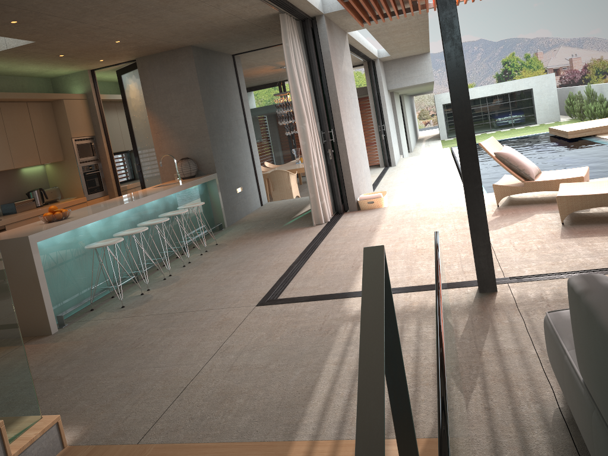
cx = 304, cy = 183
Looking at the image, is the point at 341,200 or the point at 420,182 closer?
the point at 341,200

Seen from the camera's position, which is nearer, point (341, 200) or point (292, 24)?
point (292, 24)

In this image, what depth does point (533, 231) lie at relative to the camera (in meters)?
5.19

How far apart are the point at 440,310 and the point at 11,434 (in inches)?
94.3

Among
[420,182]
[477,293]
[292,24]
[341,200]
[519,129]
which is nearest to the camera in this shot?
[477,293]

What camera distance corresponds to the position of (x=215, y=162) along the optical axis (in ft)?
27.9

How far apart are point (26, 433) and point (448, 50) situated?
131 inches

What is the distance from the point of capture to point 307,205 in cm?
936

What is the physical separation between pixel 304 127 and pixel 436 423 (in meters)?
5.26

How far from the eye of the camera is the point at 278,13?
7138 mm

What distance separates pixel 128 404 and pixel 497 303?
243cm

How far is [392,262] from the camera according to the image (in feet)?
16.5

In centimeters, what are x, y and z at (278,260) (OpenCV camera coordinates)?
(-28, 85, 576)

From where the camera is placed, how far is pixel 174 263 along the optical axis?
660 centimetres

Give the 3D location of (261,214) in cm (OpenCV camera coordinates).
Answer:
(-75, 53, 929)

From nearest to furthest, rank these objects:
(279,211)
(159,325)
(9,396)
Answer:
(9,396) < (159,325) < (279,211)

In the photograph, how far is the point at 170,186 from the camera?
23.9 ft

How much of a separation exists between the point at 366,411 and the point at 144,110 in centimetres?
836

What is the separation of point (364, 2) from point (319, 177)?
7.88 ft

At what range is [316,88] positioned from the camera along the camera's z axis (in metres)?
7.85

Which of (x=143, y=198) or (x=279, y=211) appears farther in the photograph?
(x=279, y=211)

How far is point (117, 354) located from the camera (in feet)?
12.7

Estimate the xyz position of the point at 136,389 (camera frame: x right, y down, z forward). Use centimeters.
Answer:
(-103, 127, 324)
